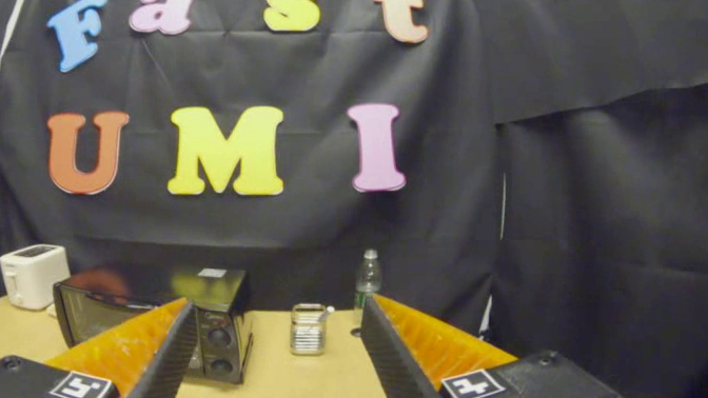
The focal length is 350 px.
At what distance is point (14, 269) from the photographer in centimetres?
57.1

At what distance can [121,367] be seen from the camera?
79 mm

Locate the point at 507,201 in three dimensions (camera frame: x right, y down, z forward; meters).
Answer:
(0.525, 0.020, 1.070)

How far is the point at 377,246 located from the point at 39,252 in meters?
1.111

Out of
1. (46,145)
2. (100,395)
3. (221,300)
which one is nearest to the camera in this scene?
(100,395)

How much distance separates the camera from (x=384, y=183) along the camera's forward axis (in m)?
1.043

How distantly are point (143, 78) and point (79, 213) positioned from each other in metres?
0.583

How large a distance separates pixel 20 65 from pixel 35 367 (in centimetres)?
152.2

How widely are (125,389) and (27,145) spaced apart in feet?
4.376

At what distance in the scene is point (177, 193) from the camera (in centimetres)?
94.8

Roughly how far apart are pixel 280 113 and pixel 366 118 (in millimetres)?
273

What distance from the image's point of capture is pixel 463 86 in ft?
3.652

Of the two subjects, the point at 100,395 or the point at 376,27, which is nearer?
the point at 100,395

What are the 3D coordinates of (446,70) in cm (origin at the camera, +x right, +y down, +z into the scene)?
(35.1, -50.3, 110.1)

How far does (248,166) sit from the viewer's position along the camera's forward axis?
3.259 ft

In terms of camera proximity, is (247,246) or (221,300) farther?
(247,246)

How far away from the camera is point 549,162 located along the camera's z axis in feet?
2.920

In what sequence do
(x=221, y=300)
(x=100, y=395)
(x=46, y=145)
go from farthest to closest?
(x=46, y=145), (x=221, y=300), (x=100, y=395)

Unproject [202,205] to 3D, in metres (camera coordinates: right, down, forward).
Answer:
(-0.461, 0.030, 0.965)

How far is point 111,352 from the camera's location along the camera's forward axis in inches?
3.37

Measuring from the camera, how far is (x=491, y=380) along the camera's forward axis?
0.079 metres

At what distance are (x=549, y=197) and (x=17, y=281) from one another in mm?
1569

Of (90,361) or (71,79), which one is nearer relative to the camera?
(90,361)
